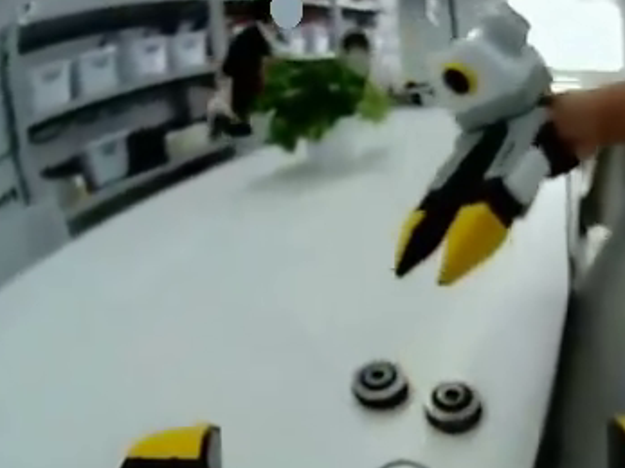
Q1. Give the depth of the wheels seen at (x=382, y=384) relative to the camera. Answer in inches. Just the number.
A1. 10.7

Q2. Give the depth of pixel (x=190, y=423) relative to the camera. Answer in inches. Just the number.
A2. 11.9

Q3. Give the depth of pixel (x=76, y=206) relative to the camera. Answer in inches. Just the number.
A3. 75.6

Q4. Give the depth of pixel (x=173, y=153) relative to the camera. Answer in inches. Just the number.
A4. 98.8

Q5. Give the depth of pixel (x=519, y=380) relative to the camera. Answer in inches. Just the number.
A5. 10.0

